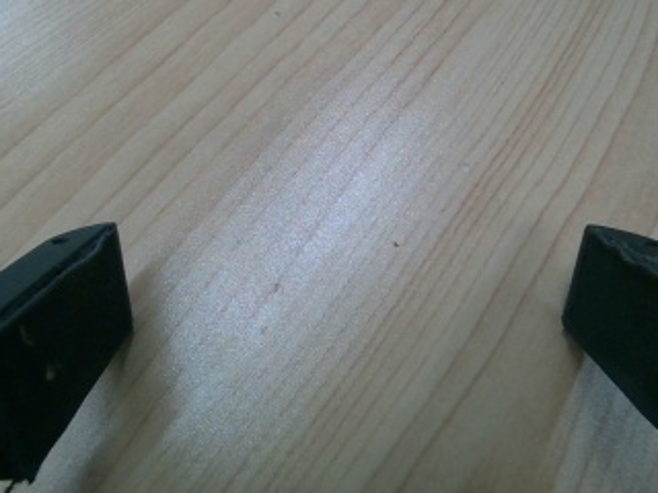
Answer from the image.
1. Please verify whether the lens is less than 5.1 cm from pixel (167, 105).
no
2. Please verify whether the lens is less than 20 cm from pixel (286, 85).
yes
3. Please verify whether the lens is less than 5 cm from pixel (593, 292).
no
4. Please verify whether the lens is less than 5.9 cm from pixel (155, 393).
no
